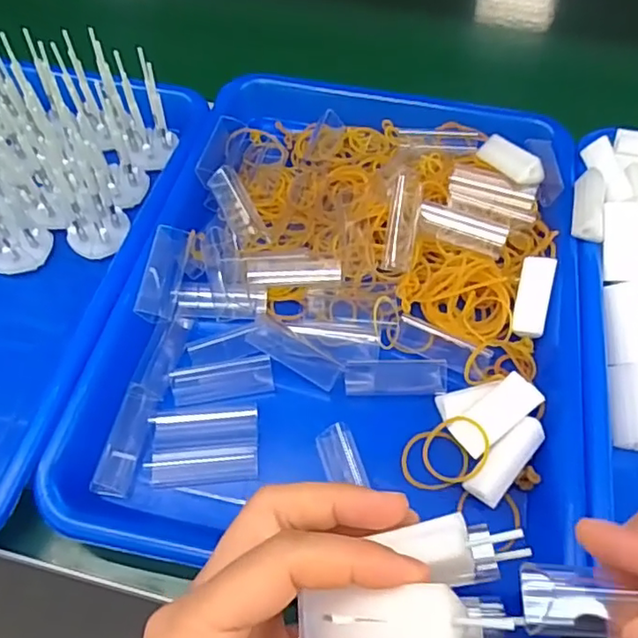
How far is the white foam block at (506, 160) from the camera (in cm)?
36.0
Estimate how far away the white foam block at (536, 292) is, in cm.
32.7
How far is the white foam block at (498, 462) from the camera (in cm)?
28.0
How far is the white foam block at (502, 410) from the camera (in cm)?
28.6
